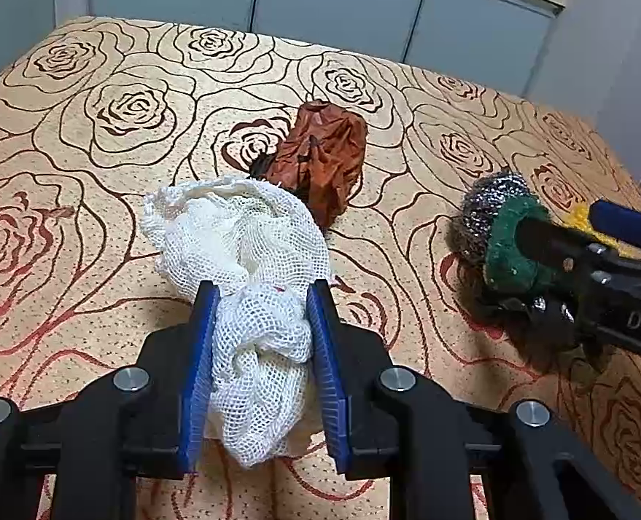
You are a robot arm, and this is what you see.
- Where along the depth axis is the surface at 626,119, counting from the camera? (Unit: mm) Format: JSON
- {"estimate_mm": 846}
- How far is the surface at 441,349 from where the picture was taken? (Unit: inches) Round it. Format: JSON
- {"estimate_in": 9}
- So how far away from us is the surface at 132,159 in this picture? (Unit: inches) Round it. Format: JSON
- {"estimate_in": 10}
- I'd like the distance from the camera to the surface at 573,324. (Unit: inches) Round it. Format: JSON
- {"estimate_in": 8}
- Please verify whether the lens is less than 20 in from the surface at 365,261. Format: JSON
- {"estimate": true}
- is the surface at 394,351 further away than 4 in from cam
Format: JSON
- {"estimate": true}
